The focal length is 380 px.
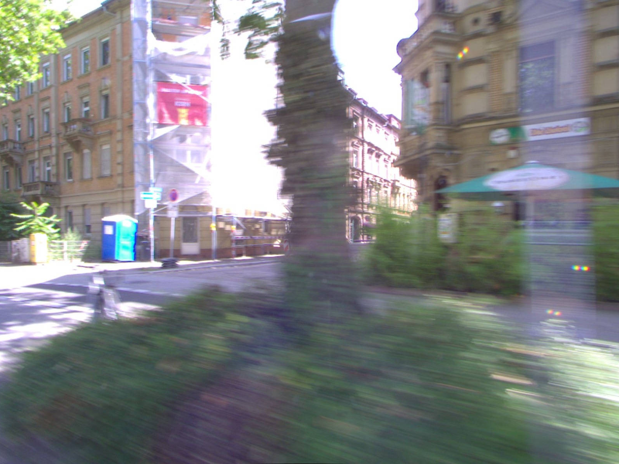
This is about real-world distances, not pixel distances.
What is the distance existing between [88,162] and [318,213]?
92.0 feet

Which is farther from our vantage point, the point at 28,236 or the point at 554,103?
the point at 28,236

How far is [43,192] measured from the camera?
86.7ft

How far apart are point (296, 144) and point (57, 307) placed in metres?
7.06

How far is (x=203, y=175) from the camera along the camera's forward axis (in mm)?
21288

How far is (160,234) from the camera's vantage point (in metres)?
21.7

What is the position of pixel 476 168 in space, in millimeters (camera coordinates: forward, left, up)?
(13468, -5815, 2147)

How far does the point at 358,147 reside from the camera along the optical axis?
136 inches

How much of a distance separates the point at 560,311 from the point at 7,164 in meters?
39.7

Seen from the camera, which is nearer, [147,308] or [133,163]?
[147,308]

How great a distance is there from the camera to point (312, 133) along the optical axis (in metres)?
3.16

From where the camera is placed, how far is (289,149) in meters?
3.27

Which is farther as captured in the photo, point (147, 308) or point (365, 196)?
point (147, 308)

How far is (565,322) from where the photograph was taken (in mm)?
6297

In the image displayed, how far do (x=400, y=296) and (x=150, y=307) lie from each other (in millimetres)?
5421

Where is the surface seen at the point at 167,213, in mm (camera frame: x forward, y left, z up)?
(19564, 7383, 947)

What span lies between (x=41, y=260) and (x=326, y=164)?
18.0 m

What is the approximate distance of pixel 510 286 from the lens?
307 inches

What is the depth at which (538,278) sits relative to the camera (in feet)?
22.7

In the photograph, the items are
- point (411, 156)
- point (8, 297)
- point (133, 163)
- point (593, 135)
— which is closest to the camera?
point (8, 297)

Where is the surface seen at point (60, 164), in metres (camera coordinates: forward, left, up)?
(27.42, 18.28, 4.80)

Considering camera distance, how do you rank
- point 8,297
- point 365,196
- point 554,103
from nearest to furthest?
point 554,103 < point 365,196 < point 8,297

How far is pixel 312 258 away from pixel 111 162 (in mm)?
25430
